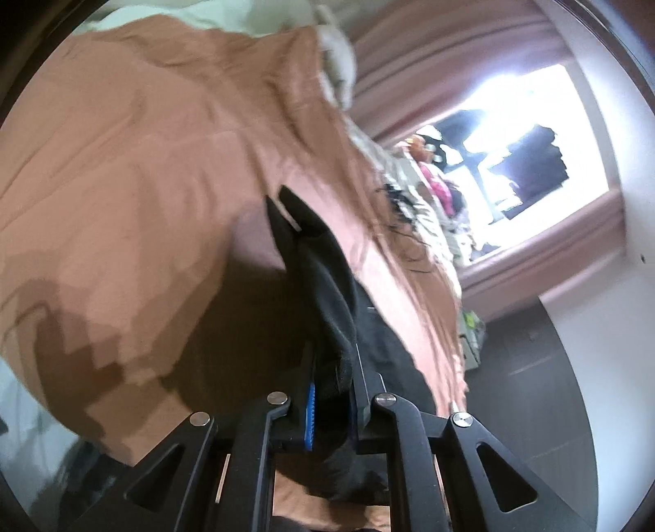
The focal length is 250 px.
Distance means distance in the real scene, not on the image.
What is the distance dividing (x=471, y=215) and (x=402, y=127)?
34.79 inches

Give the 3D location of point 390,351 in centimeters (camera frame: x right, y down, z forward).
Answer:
(12.5, 13.6, 50.2)

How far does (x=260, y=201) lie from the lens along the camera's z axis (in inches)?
15.20

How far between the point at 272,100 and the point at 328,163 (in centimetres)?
27.1

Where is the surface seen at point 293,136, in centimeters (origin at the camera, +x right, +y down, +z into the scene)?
(-10.4, -42.2, 61.9)

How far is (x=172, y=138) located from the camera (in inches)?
10.74

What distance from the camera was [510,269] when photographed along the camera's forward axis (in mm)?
1555

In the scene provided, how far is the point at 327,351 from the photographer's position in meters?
0.11

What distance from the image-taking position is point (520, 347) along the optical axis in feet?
5.04

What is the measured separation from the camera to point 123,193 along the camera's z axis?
189mm

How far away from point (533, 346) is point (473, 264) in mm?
835

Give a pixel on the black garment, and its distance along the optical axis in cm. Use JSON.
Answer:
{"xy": [323, 286], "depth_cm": 12.7}

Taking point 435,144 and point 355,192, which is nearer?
point 355,192

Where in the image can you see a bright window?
[516,134]

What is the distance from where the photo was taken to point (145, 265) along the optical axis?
0.633 feet

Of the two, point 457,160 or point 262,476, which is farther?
point 457,160

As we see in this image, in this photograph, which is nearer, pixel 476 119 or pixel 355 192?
pixel 355 192

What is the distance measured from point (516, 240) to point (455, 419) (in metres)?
2.04

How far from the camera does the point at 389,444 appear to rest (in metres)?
0.06

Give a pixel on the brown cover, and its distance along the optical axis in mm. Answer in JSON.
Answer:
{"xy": [143, 184], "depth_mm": 214}
